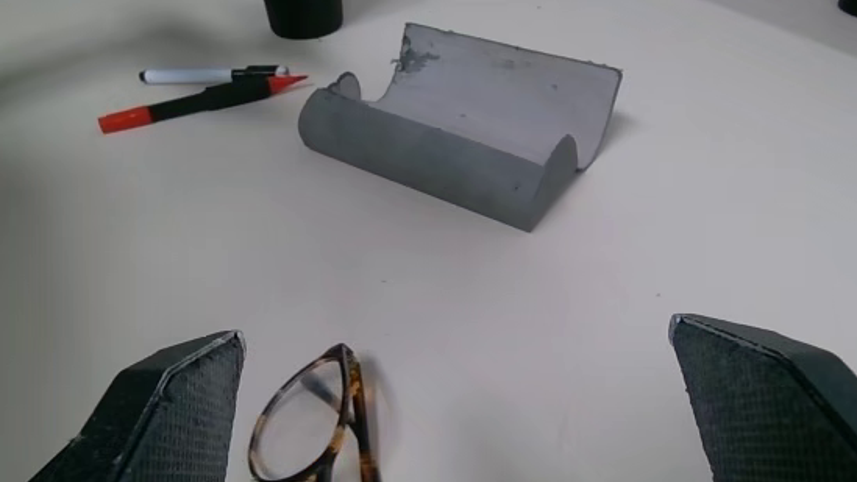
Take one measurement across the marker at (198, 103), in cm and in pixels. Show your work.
Real span: about 14.1 cm
Edge pixels: (100, 129), (305, 75)
Apparent span = sqrt((305 - 100)^2 + (129 - 75)^2) = 212 px
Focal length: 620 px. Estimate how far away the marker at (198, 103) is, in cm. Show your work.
Distance = focal length * real span / apparent span = 620 * 14.1 / 212 = 41.2 cm
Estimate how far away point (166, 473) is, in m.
0.070
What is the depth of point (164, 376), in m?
0.074
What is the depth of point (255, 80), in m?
0.419
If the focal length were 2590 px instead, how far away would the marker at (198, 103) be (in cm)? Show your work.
Distance = focal length * real span / apparent span = 2590 * 14.1 / 212 = 172.3 cm
